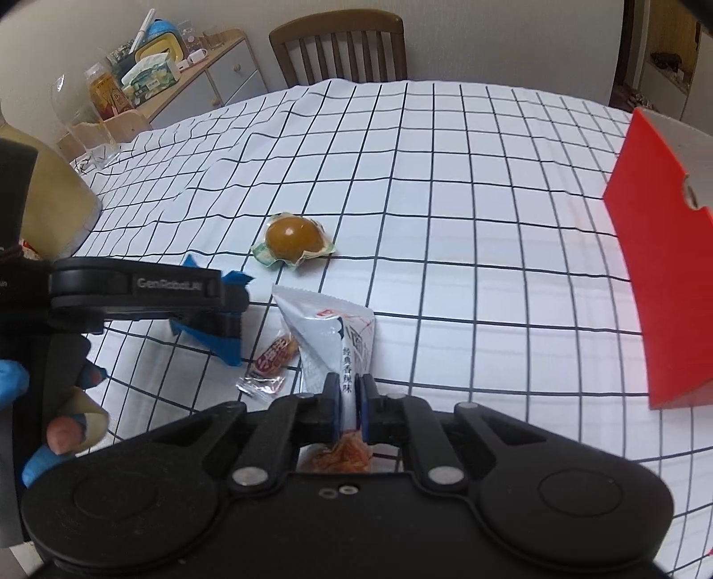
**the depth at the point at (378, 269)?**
9.6 inches

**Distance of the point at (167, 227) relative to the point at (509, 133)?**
15.6 inches

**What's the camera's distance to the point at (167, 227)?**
12.9 inches

